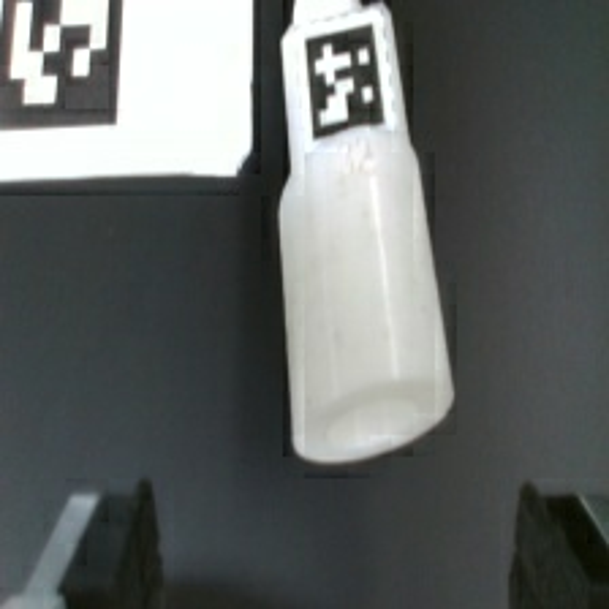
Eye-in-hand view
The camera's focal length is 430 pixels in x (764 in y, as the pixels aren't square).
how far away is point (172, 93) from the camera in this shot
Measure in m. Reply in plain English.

From the viewpoint of this photo, point (172, 93) is 0.16 meters away.

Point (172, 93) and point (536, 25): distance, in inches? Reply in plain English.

A string stretched from point (172, 93) to point (536, 25) would measure 5 inches.

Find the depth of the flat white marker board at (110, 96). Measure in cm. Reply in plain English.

Seen from the camera, the flat white marker board at (110, 96) lies at a depth of 16 centimeters.

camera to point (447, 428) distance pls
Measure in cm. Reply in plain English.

From the viewpoint of this photo, point (447, 428) is 14 centimeters away.

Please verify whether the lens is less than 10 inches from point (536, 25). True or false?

true

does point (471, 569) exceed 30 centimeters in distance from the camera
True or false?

false

